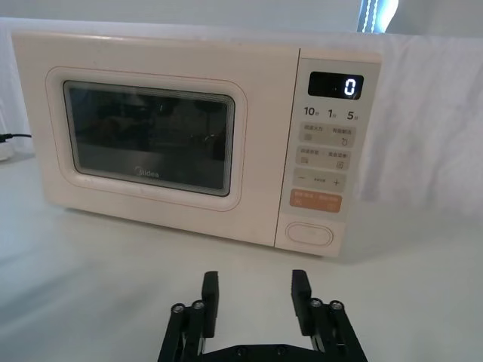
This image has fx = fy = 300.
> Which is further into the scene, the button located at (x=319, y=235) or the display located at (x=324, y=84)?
The button sits farther back.
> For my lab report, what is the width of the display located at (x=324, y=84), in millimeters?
Just about 24 millimeters.
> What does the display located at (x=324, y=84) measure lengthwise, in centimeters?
Best guess, 5.2 centimeters.
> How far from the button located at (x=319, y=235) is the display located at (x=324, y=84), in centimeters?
The distance is about 17.8 centimeters.
